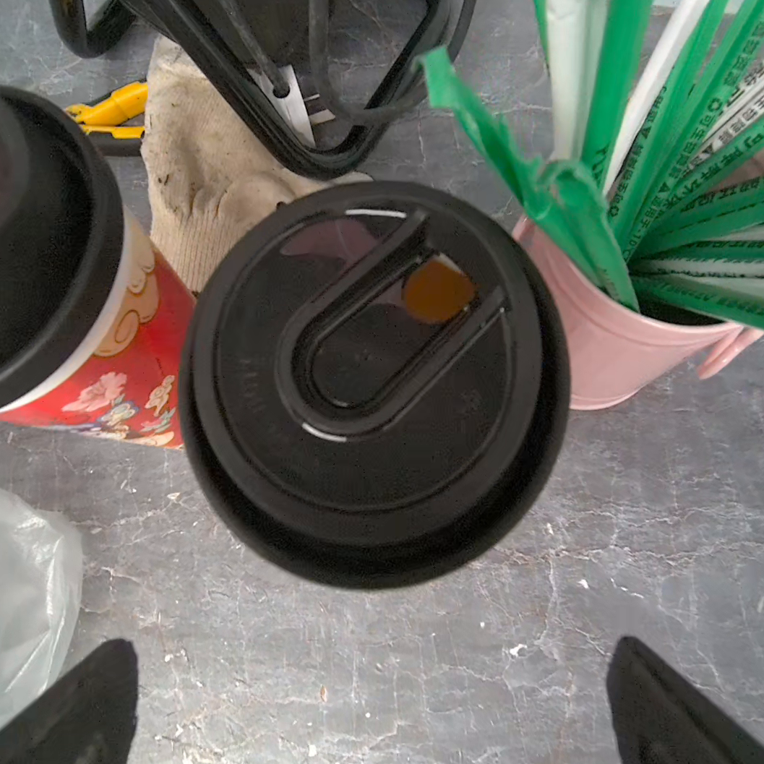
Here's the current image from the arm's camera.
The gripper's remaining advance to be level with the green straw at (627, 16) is 51 millimetres.
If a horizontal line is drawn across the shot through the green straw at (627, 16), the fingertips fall below it.
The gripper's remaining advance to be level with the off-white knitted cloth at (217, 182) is 285 millimetres.
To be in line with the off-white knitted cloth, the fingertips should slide 105 millimetres left.
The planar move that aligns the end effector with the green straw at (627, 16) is 47 millimetres right and 108 millimetres up.
